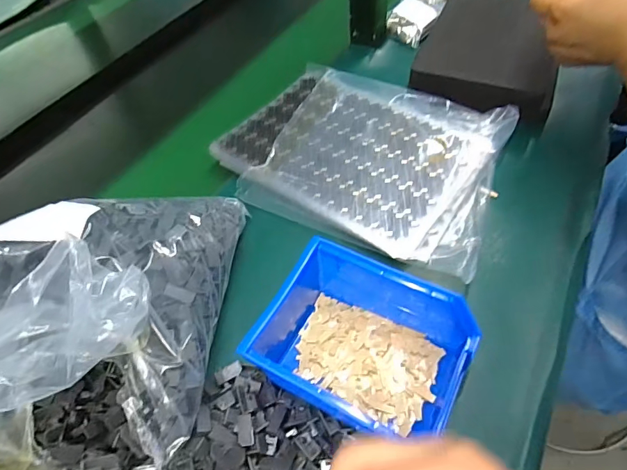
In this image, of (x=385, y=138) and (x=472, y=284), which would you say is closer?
(x=472, y=284)

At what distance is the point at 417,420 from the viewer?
11.71 inches

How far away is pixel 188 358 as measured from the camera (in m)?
0.282

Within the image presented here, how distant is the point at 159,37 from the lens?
28.70 inches

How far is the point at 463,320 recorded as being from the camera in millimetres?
298

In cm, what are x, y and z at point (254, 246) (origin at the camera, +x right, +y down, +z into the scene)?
(-5.9, 1.1, 41.4)

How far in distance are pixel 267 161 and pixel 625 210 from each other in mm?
442

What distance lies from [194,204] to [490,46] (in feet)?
1.421

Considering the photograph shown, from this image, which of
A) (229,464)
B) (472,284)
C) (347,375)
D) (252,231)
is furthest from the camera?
(252,231)

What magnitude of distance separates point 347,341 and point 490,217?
0.646ft

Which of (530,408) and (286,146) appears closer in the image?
(530,408)

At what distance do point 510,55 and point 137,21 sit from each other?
0.777 metres

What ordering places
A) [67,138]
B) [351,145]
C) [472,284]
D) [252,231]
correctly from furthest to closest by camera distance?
[67,138] → [351,145] → [252,231] → [472,284]

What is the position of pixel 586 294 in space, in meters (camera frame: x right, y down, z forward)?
(0.354, 0.077, 0.535)

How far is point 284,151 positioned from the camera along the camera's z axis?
1.521 feet

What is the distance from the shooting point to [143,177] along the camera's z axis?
0.501 m

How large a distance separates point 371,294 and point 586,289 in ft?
1.207

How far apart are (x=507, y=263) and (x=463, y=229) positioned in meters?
0.051

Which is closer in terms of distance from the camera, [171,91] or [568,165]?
[568,165]

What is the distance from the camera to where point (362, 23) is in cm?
58.3

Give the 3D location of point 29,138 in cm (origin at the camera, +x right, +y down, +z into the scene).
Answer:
(-37.7, -12.8, 55.0)

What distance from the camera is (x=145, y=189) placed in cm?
49.6

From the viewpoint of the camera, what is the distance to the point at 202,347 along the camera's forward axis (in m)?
0.298
